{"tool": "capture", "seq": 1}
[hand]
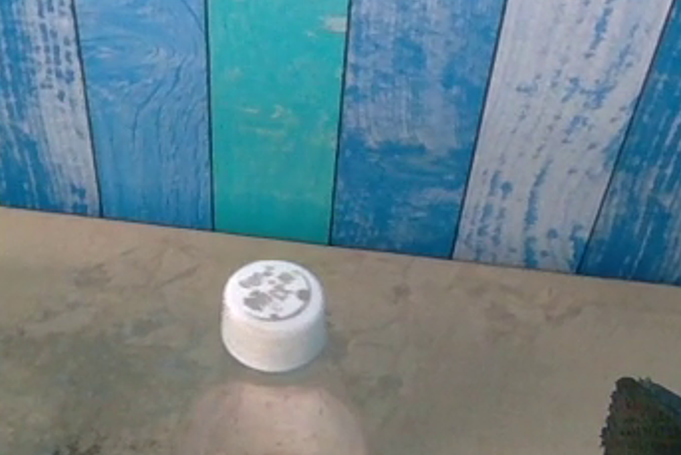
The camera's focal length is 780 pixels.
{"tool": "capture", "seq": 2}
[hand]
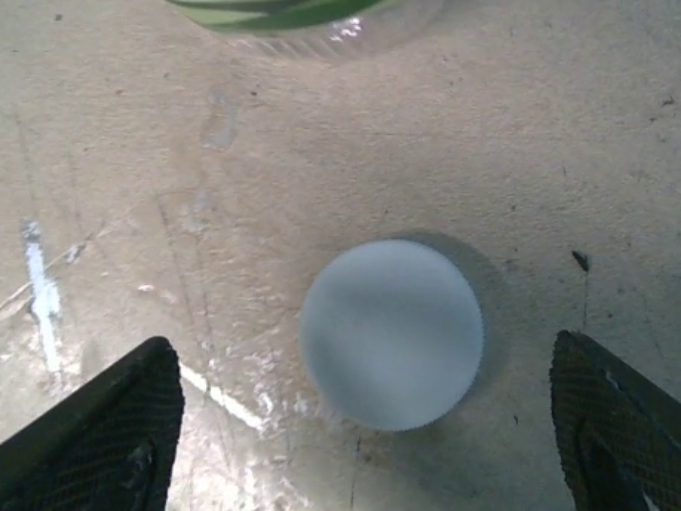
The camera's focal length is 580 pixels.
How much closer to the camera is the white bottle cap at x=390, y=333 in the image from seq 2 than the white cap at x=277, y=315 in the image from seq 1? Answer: 0.103 meters
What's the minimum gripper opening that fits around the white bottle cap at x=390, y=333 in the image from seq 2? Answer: roughly 0.039 meters
